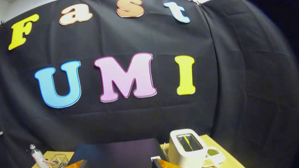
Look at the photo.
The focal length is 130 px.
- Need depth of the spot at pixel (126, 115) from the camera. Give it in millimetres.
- 812 mm
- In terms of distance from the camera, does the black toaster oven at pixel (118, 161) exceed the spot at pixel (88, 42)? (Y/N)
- N
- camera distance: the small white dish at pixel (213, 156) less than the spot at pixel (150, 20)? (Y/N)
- Y
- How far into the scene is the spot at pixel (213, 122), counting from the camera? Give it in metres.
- 1.022 m
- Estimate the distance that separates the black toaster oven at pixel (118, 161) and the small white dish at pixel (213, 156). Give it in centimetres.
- 47.8 cm
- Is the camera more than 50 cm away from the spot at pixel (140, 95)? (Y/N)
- Y
